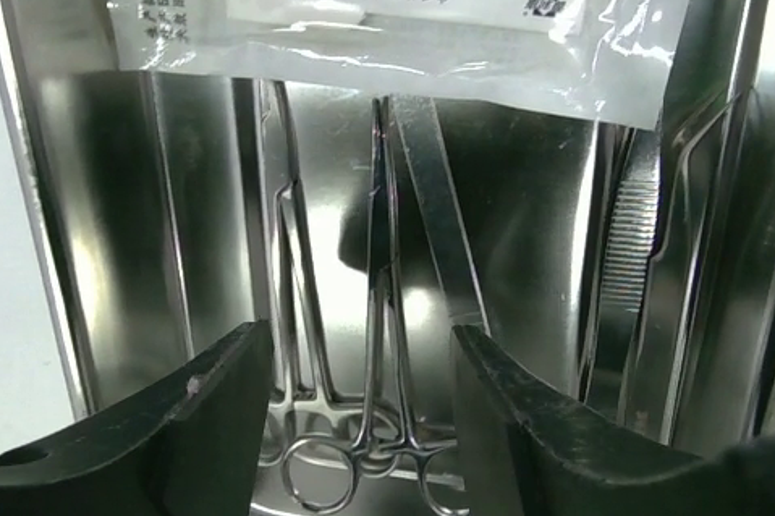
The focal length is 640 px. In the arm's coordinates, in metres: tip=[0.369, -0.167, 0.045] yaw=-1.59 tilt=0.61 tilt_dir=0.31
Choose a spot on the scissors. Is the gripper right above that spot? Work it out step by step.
Scissors: at (366, 452)
Where the gripper would land: (382, 296)
Offset right in the image ≈ -0.006 m
Offset up in the image ≈ -0.050 m
Image right, in the arm's axes = (cos(yaw), sin(yaw)) = (cos(-1.59), sin(-1.59)) = (-0.019, -1.000)
Image up, in the arm's axes = (-sin(yaw), cos(yaw)) = (1.000, -0.019)
Move = offset right * image right + offset up * image up = -0.006 * (-0.019, -1.000) + (-0.050) * (1.000, -0.019) = (-0.050, 0.007) m
New position = tip + move = (0.369, -0.167) + (-0.050, 0.007) = (0.319, -0.160) m
Distance to move = sqrt((-0.050)^2 + 0.007^2) = 0.050 m
Lined up (within 0.02 m)? 0.050 >= 0.02, so no
